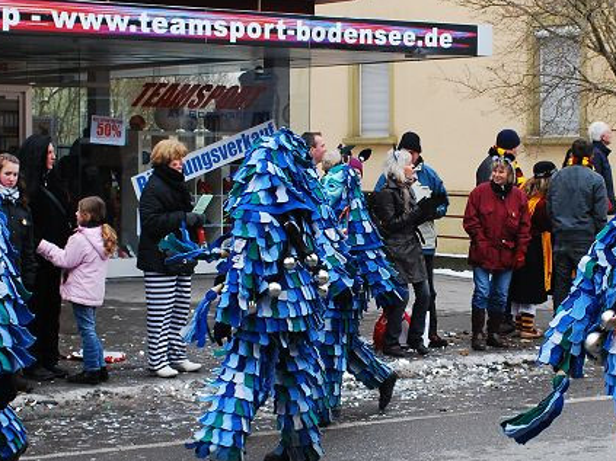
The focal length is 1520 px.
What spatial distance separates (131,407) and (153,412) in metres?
0.23

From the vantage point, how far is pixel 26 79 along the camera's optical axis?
18.0 metres

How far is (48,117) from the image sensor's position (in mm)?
18181

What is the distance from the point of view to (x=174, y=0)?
17.5 meters

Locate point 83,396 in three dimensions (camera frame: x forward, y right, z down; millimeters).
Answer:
(11037, -1602, 1190)

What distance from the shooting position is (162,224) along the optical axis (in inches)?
466

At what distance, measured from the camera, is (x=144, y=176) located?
18.5 m

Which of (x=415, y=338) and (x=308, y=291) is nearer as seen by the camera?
(x=308, y=291)

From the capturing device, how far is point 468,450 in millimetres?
9045

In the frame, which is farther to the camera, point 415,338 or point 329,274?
point 415,338

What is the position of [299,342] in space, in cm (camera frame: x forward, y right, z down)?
(851, -5, 63)

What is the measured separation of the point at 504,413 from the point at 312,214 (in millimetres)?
2656

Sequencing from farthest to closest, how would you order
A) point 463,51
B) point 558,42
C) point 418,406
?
point 558,42, point 463,51, point 418,406

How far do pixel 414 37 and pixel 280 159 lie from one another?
9.13 m

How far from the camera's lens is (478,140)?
80.2 feet

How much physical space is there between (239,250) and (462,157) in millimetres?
16535

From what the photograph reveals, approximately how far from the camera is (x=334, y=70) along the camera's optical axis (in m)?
27.5

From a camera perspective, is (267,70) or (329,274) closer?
(329,274)

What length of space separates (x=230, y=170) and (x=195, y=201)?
2.44 ft

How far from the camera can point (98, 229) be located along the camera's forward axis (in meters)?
11.7

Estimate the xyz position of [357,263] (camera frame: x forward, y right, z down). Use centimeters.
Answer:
(1042, 34, 23)

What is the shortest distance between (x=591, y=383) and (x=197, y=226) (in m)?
3.72

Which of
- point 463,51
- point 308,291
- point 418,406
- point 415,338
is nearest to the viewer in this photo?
point 308,291
